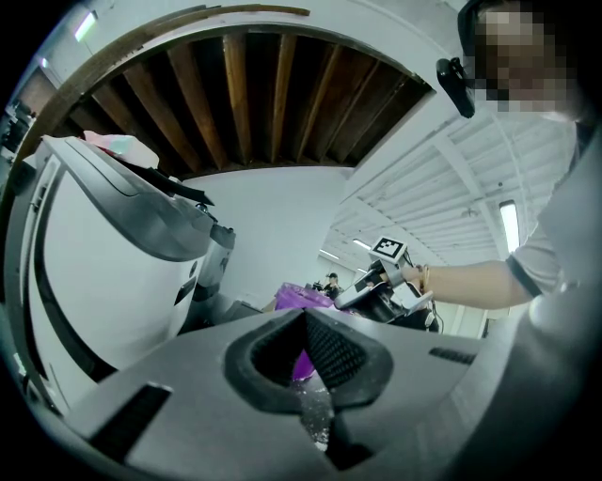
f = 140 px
Operator: Along the viewing direction, how far away is the surface at column 303, row 176? Roughly is fine. Spell it out.
Robot: five feet
Operator: What is the true 3D distance from the surface at column 303, row 176 to the surface at column 349, row 309? Roughly is fine. Spell it out.
Robot: five feet
Operator: From this vantage point, how far off is the surface at column 378, row 167? Roughly is fine. Spell it out.
Robot: five feet
Operator: Estimate how far from the lens the surface at column 404, row 226 is. Roughly is fine. Spell it out.
Robot: eight feet
Operator: Based on this photo, what's the distance between the surface at column 378, row 167 and the surface at column 405, row 298? Roughly is fine. Spell it out.
Robot: five feet
Operator: Under 2 feet from the camera, the surface at column 349, row 309? True or false?
Robot: true
Operator: The surface at column 405, row 298 and the surface at column 306, row 217: which one is nearer to the camera?
Robot: the surface at column 405, row 298
